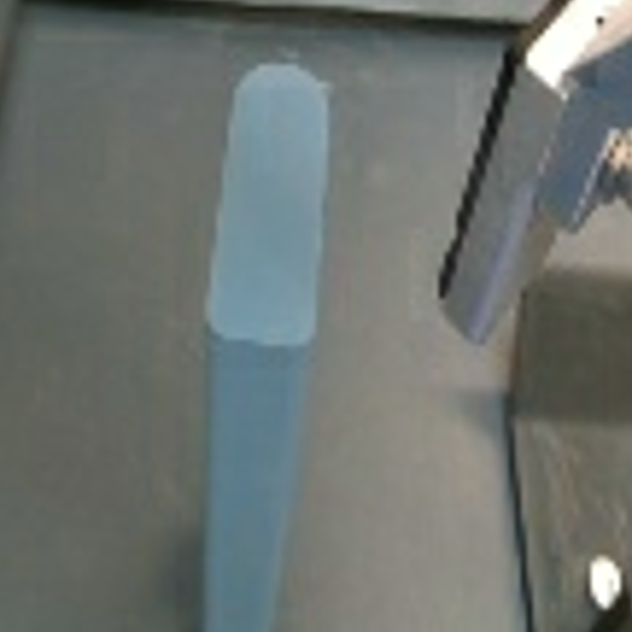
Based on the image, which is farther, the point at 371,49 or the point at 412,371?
the point at 371,49

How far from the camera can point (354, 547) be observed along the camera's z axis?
31.1cm

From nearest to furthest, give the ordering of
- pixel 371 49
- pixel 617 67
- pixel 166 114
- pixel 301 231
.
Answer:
pixel 617 67, pixel 301 231, pixel 166 114, pixel 371 49

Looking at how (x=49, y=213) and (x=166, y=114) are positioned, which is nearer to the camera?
(x=49, y=213)

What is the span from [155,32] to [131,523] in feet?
0.58

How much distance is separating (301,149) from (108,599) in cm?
15.8

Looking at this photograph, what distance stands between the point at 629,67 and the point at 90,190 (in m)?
0.29

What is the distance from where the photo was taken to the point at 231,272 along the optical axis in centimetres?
16.8

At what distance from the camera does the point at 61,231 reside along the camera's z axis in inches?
13.83

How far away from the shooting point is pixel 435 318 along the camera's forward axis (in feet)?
1.16

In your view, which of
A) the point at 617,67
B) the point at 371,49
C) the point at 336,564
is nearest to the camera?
the point at 617,67

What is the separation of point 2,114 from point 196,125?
0.08 metres

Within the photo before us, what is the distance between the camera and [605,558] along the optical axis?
0.31 meters

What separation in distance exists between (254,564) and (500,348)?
15.2 cm

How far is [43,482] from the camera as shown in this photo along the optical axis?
0.31 metres

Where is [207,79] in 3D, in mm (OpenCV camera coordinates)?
(-48, -78, 394)

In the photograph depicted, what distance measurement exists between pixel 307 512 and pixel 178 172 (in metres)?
0.12

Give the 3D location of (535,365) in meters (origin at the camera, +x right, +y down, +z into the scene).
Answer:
(0.074, 0.012, 0.327)

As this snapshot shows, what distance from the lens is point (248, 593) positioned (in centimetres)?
23.6

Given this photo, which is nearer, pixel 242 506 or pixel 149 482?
pixel 242 506

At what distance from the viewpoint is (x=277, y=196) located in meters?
0.18

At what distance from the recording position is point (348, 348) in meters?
0.34

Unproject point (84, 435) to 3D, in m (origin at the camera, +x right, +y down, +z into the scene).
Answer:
(-0.081, 0.032, 0.317)
